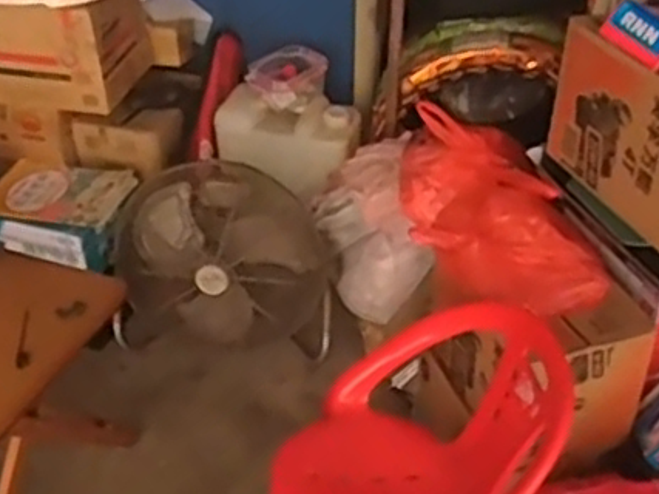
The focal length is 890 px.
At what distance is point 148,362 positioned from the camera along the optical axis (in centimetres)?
216.8

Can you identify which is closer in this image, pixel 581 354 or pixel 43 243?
pixel 581 354

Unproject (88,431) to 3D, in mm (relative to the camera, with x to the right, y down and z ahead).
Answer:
(-489, 375, 1810)

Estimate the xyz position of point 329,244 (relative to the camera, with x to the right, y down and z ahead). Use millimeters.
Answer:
(0, -5, 2129)

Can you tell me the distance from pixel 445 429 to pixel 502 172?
573 millimetres

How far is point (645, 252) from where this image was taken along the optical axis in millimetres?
1502

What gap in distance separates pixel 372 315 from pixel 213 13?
1.01m

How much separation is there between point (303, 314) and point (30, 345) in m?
0.75

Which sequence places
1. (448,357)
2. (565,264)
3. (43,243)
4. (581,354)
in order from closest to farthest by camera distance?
1. (581,354)
2. (565,264)
3. (448,357)
4. (43,243)

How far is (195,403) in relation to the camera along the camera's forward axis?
2.10 metres

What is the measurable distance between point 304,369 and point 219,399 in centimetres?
21.6

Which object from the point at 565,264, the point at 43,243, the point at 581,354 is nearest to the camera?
the point at 581,354

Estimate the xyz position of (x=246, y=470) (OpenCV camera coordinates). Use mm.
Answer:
(-189, 507, 2015)

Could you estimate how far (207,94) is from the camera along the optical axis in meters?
2.36

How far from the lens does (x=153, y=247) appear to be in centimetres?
202.8

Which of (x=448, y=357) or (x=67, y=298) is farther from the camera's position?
(x=448, y=357)

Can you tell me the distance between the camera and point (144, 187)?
2.15 meters

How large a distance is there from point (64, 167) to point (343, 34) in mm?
819

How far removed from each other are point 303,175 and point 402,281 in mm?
502

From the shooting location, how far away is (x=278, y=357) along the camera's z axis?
7.104 feet

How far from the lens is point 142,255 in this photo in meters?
2.04

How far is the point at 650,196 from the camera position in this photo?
4.878ft

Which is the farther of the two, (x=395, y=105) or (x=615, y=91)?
(x=395, y=105)
